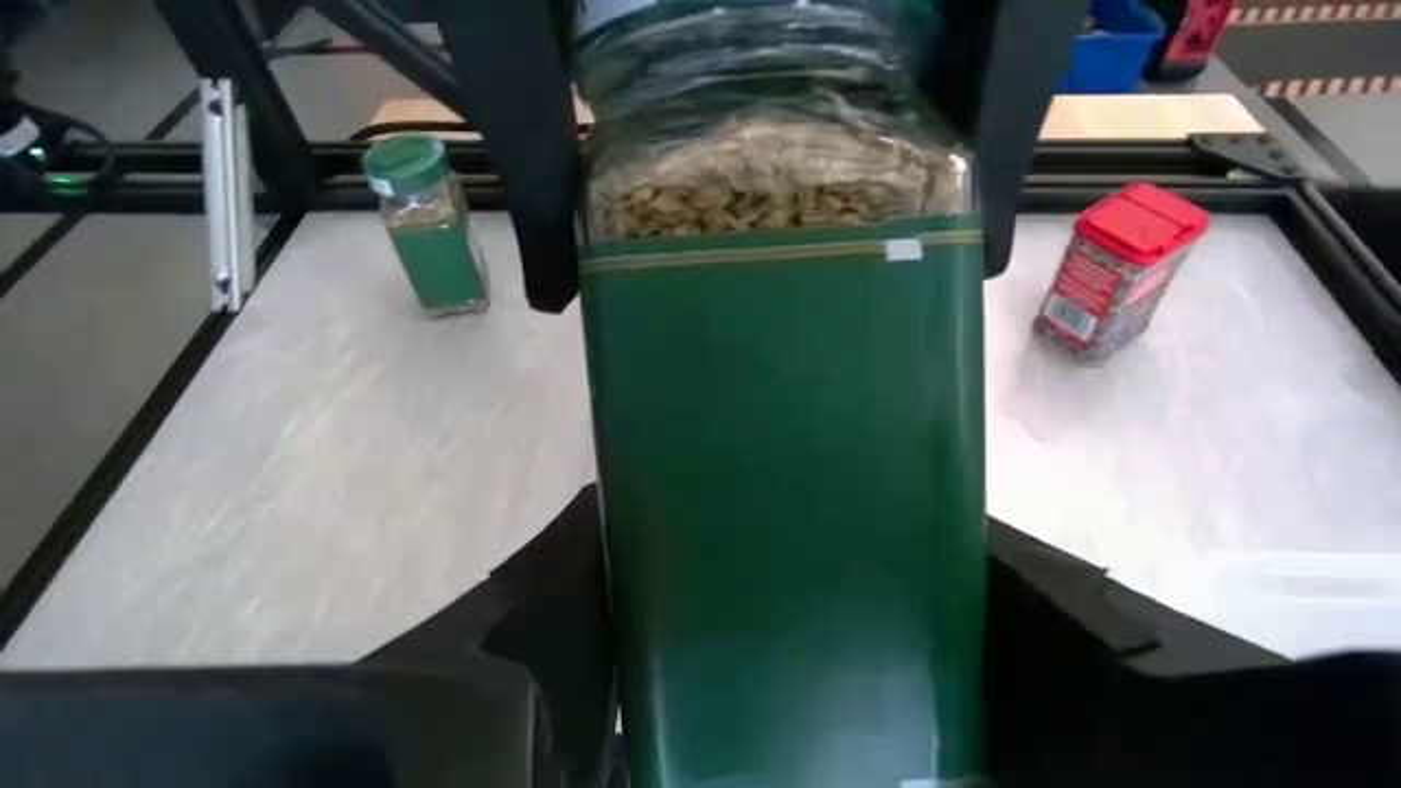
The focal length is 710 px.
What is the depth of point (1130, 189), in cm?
39.6
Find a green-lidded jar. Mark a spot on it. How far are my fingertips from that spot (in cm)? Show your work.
Where the fingertips would meet: pixel (779, 519), depth ≈ 10.9 cm
Green-lidded jar: pixel (417, 187), depth ≈ 41.2 cm
Forward = object depth - fingertip depth = 41.2 - 10.9 = 30.3 cm
Right of the fingertips ≈ -18.2 cm
Down from the fingertips ≈ -14.2 cm
Total distance = √(forward² + right² + down²) = √(30.3² + (-18.2)² + (-14.2)²) = 38.1 cm
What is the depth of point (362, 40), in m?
0.469
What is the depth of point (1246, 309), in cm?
44.8
